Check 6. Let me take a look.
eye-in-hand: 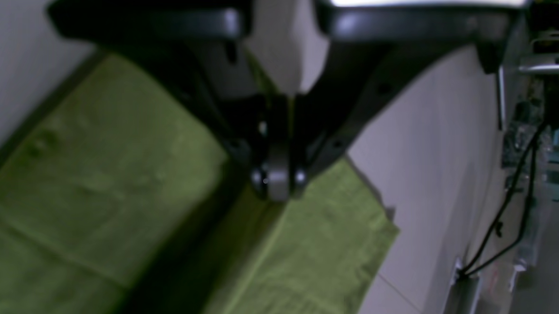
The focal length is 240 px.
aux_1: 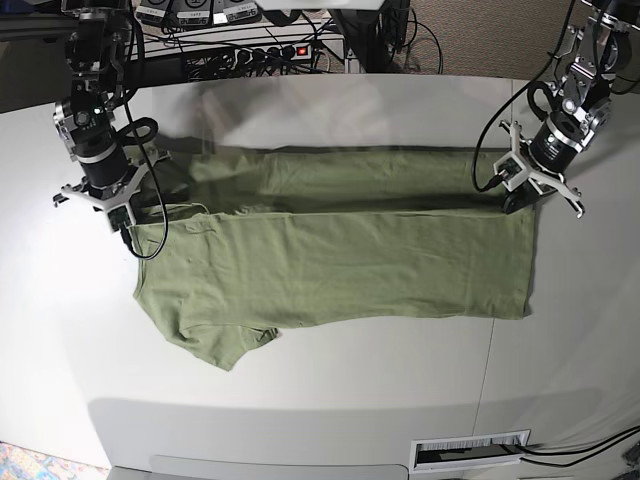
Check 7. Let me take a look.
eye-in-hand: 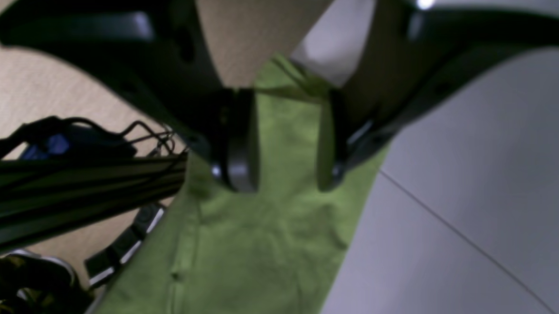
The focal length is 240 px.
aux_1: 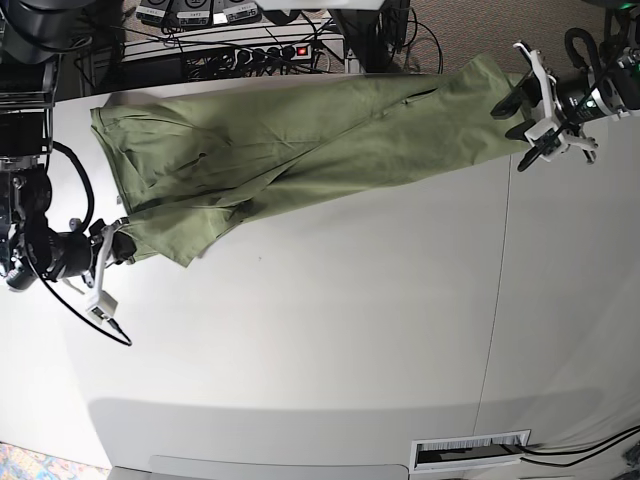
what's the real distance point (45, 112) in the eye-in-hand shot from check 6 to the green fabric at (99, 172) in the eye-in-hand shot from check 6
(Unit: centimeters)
2.6 centimeters
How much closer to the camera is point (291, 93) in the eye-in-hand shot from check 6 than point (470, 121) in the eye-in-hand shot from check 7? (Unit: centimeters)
4.0 centimeters
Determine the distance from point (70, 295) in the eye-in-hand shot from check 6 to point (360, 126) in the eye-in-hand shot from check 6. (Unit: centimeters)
12.1 centimeters
